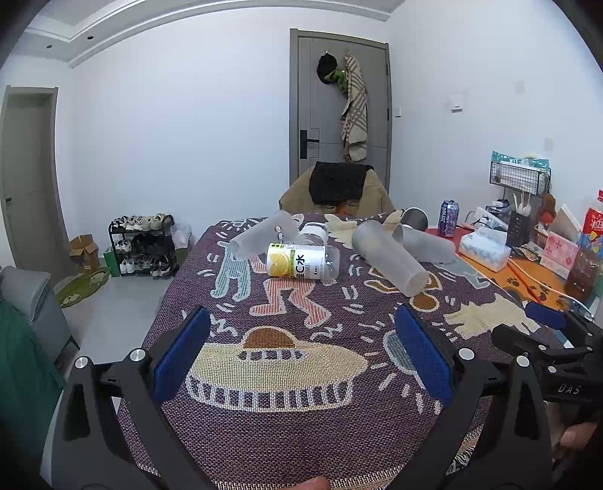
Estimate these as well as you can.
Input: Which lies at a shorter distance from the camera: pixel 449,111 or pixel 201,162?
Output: pixel 449,111
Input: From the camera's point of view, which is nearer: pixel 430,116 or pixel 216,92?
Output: pixel 430,116
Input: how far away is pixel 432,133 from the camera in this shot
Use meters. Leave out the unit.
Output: 1.26
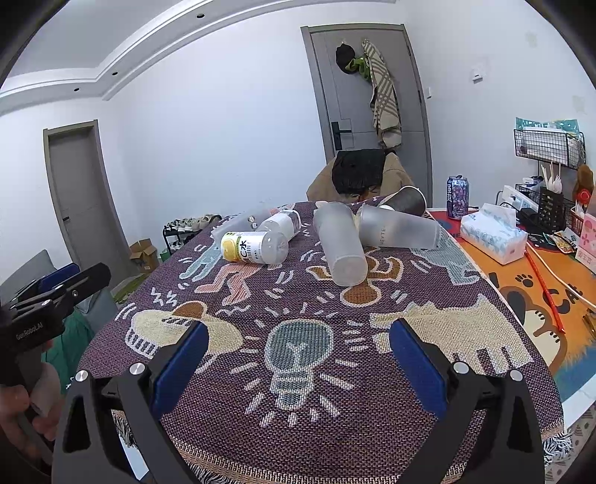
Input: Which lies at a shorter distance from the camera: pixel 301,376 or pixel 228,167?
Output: pixel 301,376
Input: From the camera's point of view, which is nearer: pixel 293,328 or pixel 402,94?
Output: pixel 293,328
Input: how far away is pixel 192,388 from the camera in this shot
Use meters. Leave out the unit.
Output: 0.21
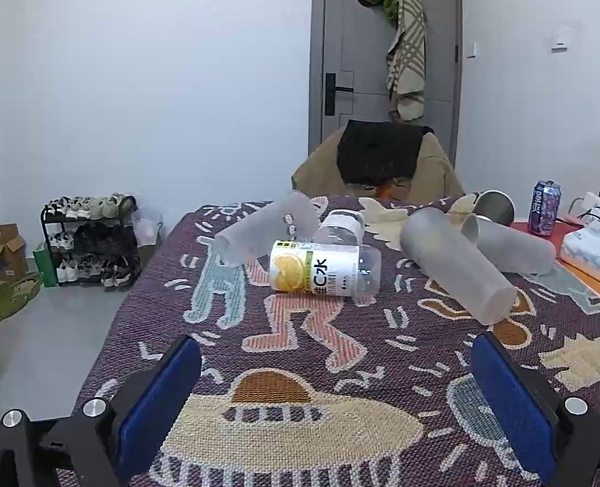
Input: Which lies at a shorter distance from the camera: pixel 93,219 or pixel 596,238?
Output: pixel 596,238
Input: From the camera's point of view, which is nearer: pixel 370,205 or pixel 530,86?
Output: pixel 370,205
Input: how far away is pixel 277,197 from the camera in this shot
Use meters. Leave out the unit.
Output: 1.94
